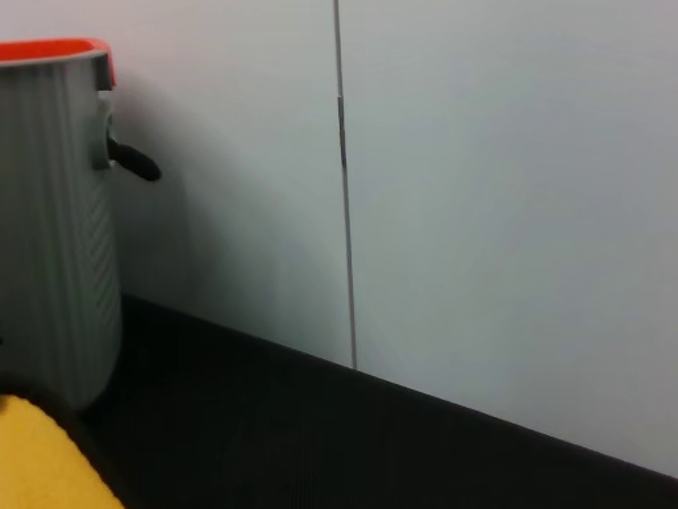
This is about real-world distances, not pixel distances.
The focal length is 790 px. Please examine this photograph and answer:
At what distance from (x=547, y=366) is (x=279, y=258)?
8.30 inches

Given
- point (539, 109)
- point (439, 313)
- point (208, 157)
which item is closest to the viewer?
point (539, 109)

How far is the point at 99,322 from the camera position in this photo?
47.3cm

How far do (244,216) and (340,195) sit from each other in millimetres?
95

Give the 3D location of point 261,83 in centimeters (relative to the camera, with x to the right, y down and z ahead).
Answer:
(-5.2, -11.5, 54.2)

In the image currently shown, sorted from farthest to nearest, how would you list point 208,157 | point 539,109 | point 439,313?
1. point 208,157
2. point 439,313
3. point 539,109

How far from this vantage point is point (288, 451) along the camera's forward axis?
1.568 ft

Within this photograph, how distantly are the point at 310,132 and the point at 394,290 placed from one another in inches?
4.66

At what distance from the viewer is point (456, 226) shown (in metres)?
0.478

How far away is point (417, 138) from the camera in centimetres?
47.7

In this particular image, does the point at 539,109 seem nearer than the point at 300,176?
Yes

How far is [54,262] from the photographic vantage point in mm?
427

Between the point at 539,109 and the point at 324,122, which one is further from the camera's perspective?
the point at 324,122

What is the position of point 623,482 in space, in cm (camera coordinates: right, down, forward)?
(15.8, 12.7, 43.9)

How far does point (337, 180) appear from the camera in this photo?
0.526m

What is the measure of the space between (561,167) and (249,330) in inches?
11.67

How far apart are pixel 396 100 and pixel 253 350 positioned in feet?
0.764

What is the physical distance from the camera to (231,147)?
22.70 inches

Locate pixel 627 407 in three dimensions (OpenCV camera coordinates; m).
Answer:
(0.162, 0.086, 0.444)

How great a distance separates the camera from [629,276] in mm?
420

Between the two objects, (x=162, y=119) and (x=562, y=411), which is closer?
(x=562, y=411)

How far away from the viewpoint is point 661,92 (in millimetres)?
386

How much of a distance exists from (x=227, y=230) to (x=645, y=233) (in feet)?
1.030
